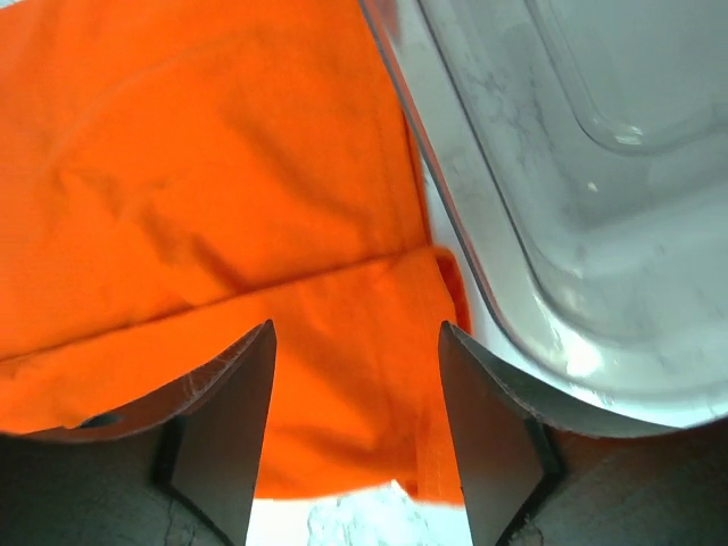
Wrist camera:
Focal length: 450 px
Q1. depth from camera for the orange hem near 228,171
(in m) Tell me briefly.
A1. Approximately 0.235 m.

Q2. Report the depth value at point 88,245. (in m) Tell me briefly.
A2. 0.264 m, roughly.

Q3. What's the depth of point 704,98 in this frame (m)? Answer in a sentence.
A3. I'd estimate 0.177 m.

